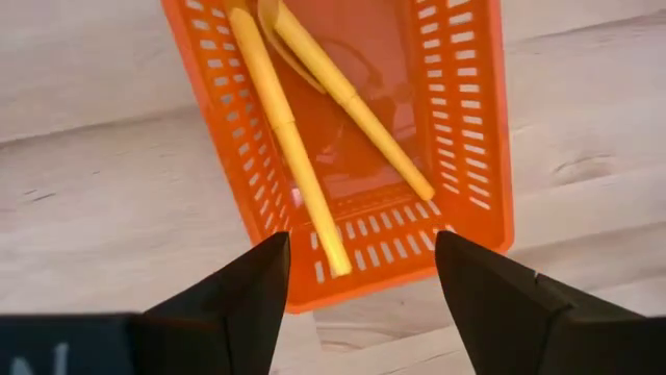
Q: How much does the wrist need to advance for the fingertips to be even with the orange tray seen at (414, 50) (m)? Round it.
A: Close to 0.10m.
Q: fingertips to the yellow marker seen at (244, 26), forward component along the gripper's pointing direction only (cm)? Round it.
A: 6cm or so.
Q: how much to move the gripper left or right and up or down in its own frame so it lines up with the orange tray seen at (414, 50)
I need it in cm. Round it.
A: Move the gripper 3cm right and 6cm up.
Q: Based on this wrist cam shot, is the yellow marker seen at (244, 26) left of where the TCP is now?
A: Yes
